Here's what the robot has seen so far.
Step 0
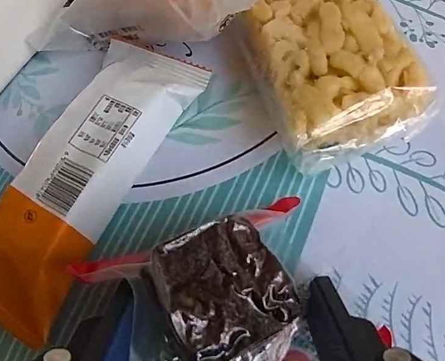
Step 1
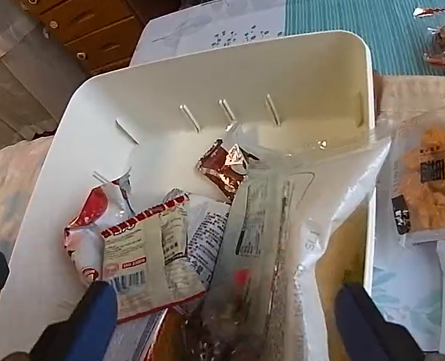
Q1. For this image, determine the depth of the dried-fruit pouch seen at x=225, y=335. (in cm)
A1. 19.1 centimetres.

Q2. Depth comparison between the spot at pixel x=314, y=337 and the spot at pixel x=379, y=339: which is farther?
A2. The spot at pixel x=314, y=337.

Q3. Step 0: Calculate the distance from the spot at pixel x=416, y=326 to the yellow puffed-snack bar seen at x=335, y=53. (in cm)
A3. 10.9 centimetres.

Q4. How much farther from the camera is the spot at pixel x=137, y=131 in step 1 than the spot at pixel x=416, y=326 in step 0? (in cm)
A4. 24.3 centimetres.

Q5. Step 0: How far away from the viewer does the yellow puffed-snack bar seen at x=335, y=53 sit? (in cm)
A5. 13.6 centimetres.

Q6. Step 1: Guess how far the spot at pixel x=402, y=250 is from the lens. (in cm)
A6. 22.7 centimetres.

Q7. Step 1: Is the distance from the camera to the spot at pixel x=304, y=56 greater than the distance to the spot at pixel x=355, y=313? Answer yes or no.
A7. Yes.

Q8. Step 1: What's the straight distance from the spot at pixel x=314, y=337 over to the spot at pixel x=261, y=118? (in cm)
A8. 20.8 centimetres.

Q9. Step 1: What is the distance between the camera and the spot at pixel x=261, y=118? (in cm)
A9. 31.3 centimetres.

